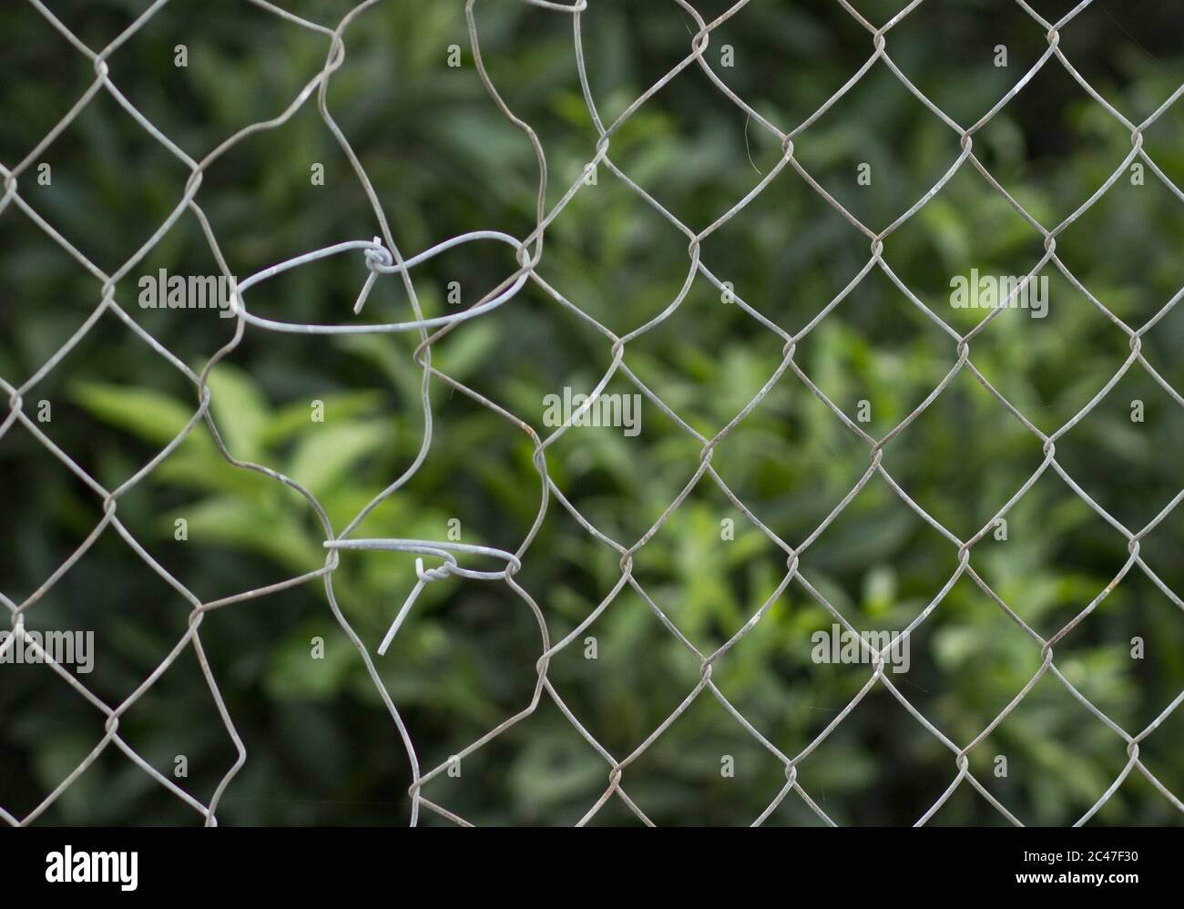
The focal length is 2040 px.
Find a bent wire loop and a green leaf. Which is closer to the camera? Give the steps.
Bent wire loop: pixel (375, 269), depth ≈ 80.0 cm
Green leaf: pixel (135, 410), depth ≈ 114.5 cm
Compare the depths: 80.0 < 114.5
Answer: bent wire loop
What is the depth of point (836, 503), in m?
1.247
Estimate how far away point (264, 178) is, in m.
1.341
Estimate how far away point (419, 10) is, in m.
1.393
